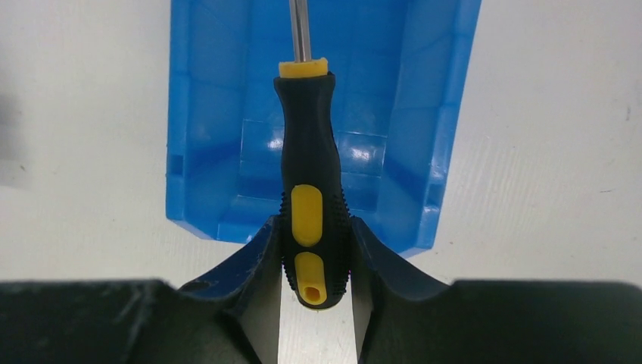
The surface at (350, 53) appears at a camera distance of 266mm.
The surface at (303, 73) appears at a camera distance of 113mm.
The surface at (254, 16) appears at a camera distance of 259mm.
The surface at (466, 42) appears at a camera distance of 163mm.
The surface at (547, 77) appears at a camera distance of 269mm.
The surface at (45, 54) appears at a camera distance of 267mm.
